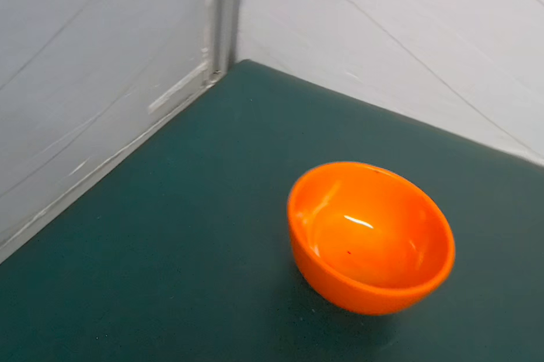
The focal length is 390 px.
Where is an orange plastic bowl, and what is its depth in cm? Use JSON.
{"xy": [371, 230], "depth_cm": 29.8}
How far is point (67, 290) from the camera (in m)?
0.243
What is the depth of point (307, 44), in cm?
46.3
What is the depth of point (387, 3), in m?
0.425
